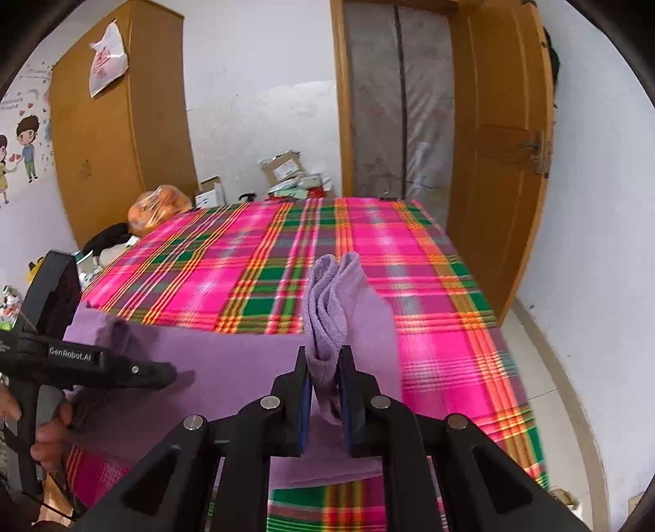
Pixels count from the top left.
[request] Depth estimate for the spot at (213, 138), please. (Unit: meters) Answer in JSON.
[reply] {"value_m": 1.255}
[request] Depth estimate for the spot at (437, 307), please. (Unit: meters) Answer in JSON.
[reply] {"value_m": 0.279}
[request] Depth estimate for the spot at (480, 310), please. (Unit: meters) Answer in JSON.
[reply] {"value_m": 0.267}
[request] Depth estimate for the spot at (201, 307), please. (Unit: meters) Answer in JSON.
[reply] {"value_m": 0.306}
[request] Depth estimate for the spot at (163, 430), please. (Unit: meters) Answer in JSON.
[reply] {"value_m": 0.156}
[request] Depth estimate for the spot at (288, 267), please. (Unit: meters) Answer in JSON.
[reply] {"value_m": 0.371}
